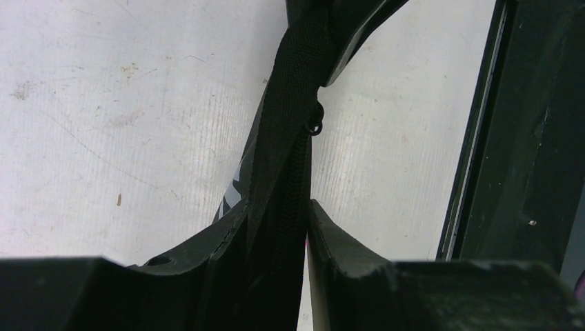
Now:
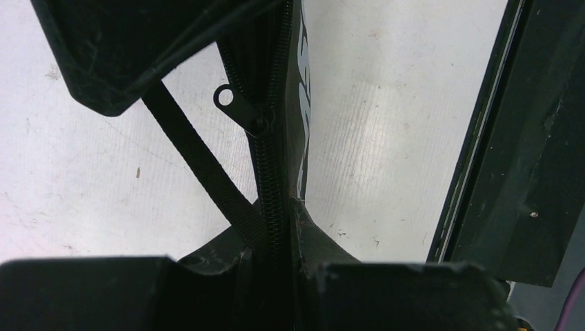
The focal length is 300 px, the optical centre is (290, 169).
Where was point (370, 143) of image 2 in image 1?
[369, 158]
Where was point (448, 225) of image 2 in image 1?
[449, 238]
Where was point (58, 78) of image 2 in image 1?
[25, 97]
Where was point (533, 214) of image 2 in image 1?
[532, 222]
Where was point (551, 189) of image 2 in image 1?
[546, 197]
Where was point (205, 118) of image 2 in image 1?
[195, 137]
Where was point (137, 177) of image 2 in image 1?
[118, 205]
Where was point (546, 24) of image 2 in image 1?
[528, 37]
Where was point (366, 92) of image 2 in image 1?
[363, 106]
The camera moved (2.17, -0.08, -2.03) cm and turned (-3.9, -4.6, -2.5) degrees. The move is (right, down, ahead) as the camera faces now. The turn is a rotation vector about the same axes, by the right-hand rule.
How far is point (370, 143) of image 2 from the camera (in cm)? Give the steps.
Same point in image 1: (369, 158)
Lens distortion: small
Without the rotation = (369, 158) rotated by (3.9, 4.6, 2.5) degrees = (397, 141)
Parallax in x = 397 − 370 = 27 px
Pixels from centre = 397 − 290 = 107 px
Depth = (focal length × move right − pixels from centre × move ahead) / parallax = (300 × 2.17 − 107 × (-2.03)) / 27 = (651 − (-217.21)) / 27 = 868.21 / 27 = 32.2 cm
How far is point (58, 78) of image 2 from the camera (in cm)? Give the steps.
Same point in image 1: (25, 97)
Lens distortion: small
Without the rotation = (25, 97) rotated by (3.9, 4.6, 2.5) degrees = (64, 70)
Parallax in y = 70 − 78 = -8 px, too small to triangulate
Depth ≈ 30.5 cm
